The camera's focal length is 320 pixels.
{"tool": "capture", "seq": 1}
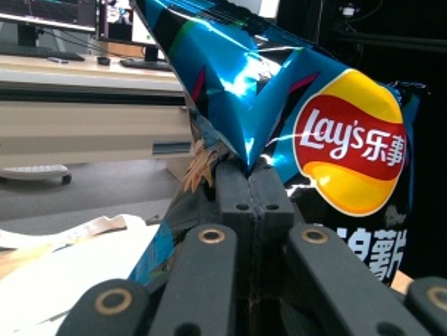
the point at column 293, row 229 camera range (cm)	7.6
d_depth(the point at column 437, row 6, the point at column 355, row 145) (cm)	96.0
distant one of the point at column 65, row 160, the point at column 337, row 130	point at column 65, row 160
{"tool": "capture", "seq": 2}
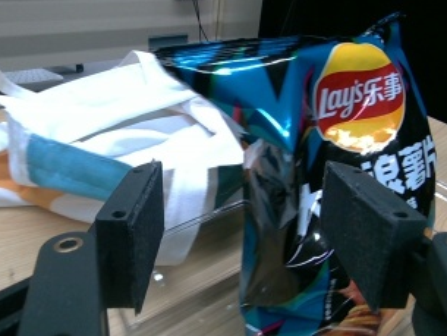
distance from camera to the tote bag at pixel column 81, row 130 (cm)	34.8
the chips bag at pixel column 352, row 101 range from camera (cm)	16.3
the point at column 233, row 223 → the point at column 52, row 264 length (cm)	25.1
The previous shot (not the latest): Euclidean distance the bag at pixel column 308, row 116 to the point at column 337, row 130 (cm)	1.4
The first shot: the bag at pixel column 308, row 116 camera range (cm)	11.8
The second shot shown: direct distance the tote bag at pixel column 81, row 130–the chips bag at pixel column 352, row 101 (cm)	29.1
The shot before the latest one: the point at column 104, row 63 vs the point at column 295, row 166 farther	point at column 104, row 63
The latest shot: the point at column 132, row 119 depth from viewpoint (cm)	37.8
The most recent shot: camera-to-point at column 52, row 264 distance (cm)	5.9
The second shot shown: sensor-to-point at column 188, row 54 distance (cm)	14.2
